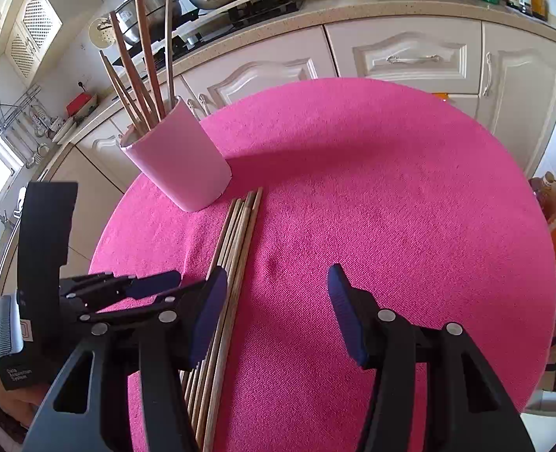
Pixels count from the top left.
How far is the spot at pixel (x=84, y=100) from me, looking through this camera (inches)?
40 inches

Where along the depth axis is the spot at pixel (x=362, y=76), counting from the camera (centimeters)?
47 centimeters

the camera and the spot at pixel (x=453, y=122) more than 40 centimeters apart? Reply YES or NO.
NO

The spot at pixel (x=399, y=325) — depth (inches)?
3 inches

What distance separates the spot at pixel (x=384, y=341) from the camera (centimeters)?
7 centimeters

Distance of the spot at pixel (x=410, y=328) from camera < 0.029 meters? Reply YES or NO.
NO

